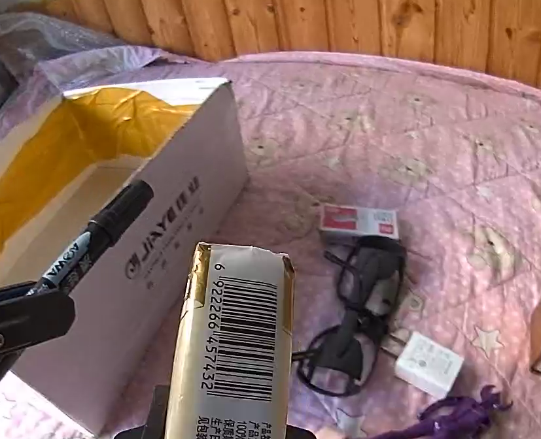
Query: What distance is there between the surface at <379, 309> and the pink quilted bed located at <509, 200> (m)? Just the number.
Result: 0.219
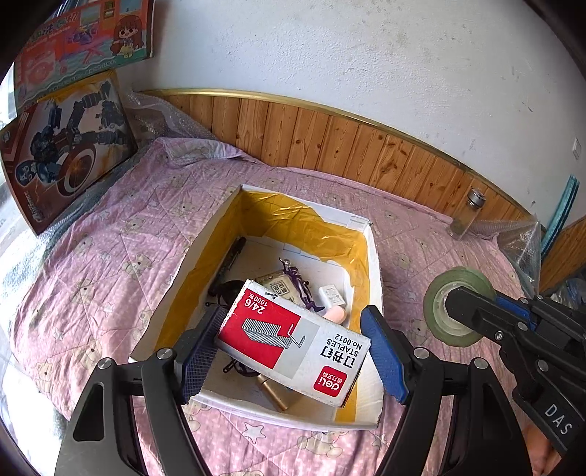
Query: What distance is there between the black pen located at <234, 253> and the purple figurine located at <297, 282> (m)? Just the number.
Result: 0.125
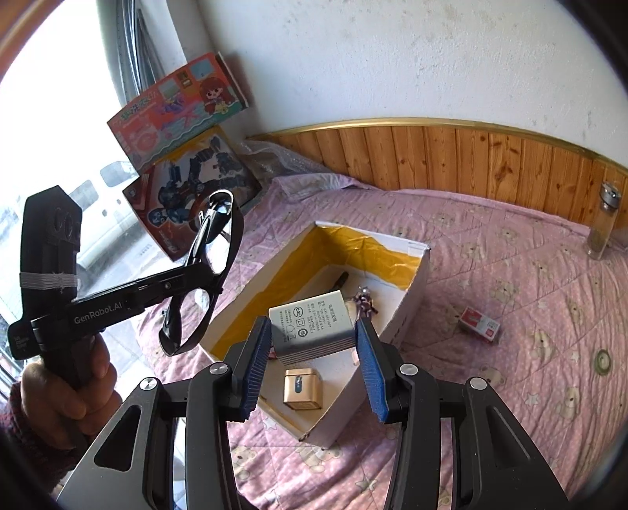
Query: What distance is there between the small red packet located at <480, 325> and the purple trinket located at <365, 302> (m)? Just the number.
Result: 0.201
